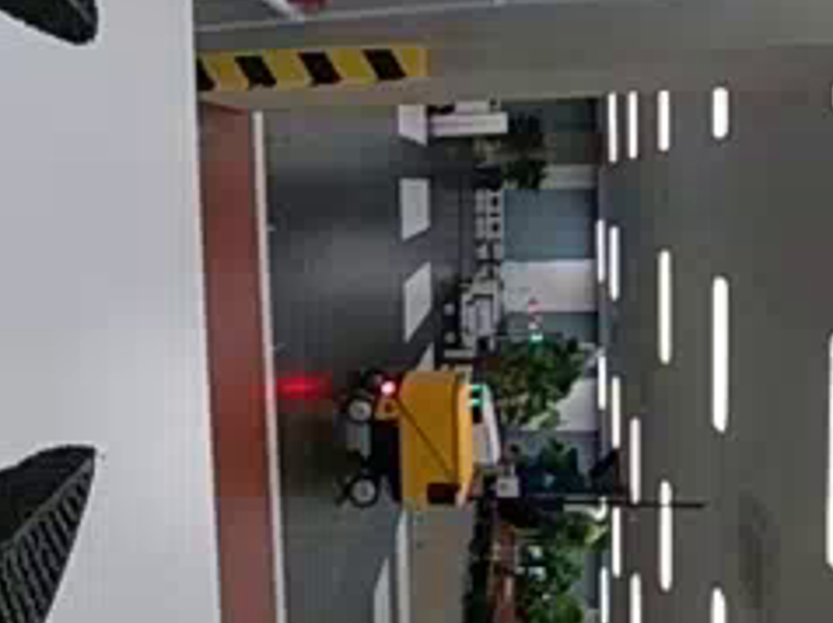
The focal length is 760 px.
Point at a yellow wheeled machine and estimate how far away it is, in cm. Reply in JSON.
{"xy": [435, 439], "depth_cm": 443.7}
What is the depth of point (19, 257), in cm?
38.4
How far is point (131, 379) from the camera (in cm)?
49.0
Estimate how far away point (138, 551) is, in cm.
49.4
